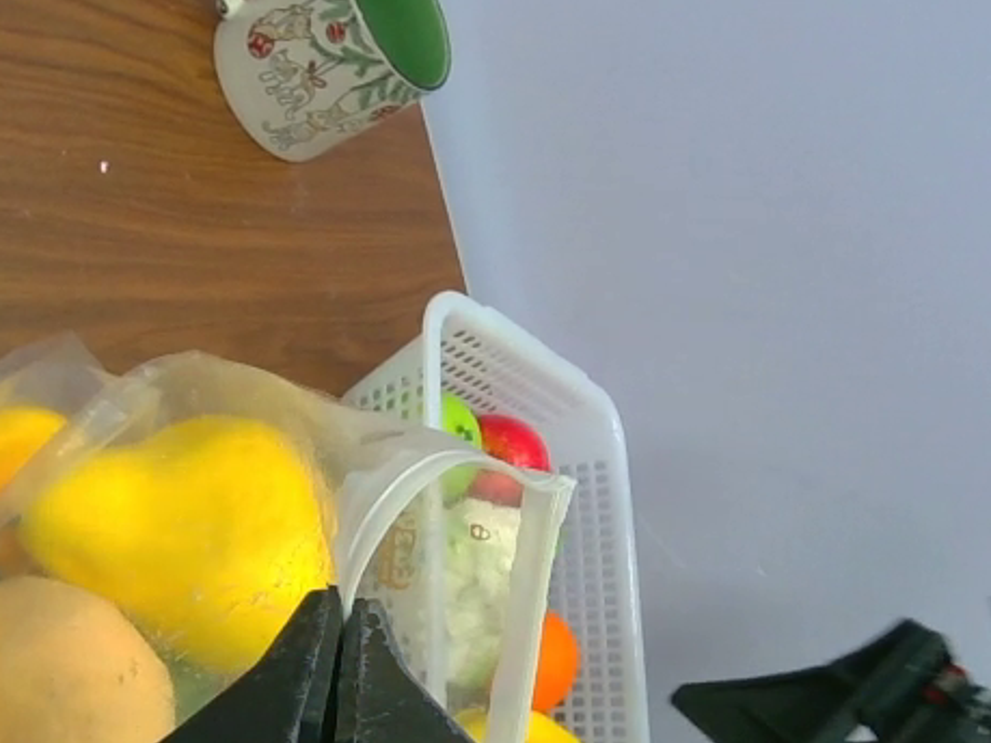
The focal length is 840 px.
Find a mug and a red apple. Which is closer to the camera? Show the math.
Mug: pixel (342, 39), depth ≈ 46.6 cm
Red apple: pixel (510, 439), depth ≈ 58.8 cm
Depths: 46.6 < 58.8
Closer: mug
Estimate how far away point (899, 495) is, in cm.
60.8
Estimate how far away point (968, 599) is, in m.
0.592
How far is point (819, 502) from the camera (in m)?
0.641
